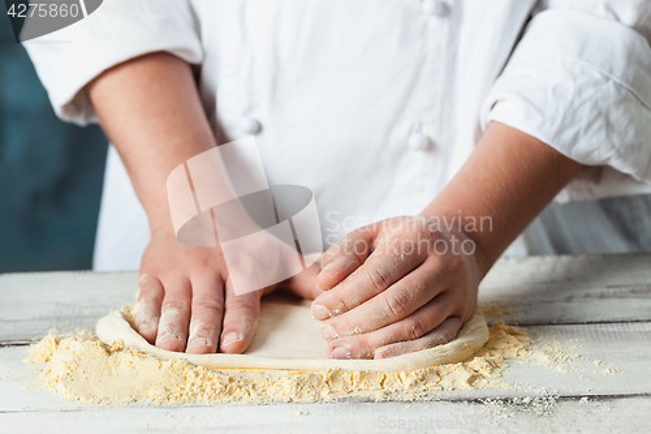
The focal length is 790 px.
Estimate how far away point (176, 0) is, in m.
0.679
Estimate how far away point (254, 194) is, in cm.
69.5
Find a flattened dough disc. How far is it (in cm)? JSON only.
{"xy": [300, 342], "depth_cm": 54.4}
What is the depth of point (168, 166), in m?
0.631
